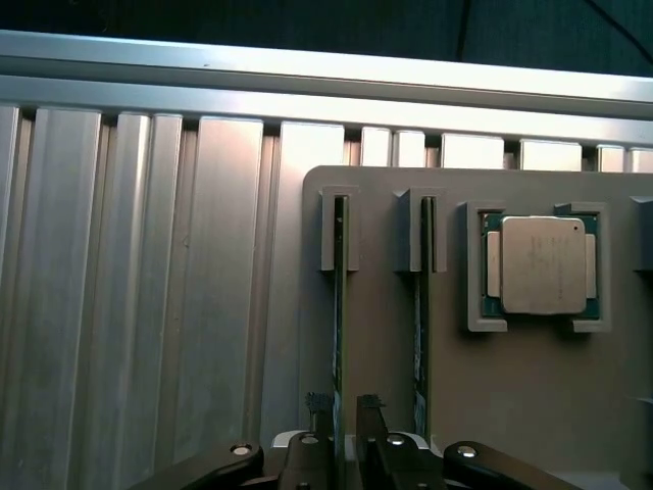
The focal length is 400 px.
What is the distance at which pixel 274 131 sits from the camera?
201mm

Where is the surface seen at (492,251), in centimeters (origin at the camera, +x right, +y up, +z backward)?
(7.3, -0.1, -17.5)

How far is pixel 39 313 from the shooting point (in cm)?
19.0

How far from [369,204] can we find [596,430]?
14.9 cm

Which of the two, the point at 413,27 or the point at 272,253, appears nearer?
the point at 272,253

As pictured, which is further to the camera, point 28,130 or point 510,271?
point 28,130

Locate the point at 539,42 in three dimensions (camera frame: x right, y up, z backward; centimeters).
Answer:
(59.2, 57.6, -110.2)

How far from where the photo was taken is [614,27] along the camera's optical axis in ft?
3.679

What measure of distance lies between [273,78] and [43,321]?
0.533 feet

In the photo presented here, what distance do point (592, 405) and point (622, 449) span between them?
25 millimetres

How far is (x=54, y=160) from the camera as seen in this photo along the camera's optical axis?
194 mm

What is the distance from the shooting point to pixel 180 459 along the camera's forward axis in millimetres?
188

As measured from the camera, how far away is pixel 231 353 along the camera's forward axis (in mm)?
191

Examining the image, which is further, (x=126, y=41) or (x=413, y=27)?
(x=413, y=27)

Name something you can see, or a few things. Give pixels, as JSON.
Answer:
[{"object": "ram", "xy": [339, 306]}]

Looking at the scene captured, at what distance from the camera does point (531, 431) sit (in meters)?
0.184

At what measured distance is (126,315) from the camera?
7.55 inches
